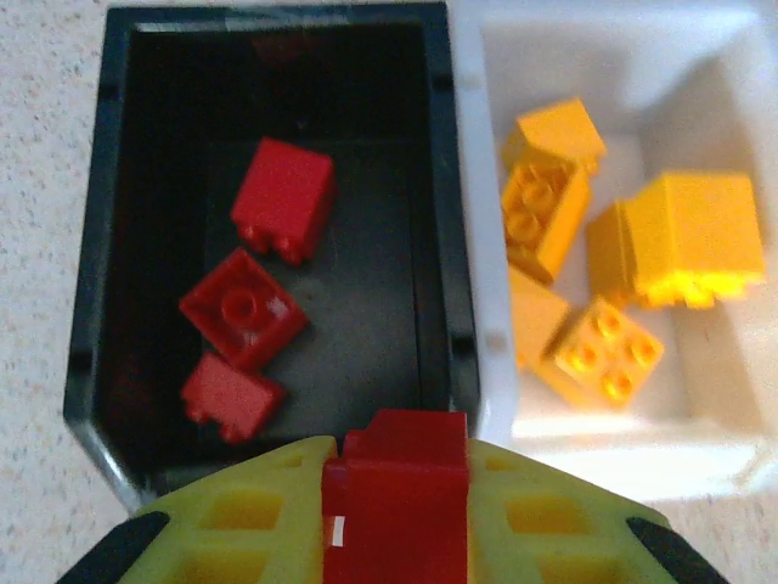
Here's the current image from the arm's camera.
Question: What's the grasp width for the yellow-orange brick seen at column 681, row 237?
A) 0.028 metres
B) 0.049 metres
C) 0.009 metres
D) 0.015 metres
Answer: B

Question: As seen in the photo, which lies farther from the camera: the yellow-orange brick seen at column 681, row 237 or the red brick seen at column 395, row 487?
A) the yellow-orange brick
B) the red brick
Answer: A

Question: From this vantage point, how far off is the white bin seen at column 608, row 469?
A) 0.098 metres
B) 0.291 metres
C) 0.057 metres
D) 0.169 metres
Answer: D

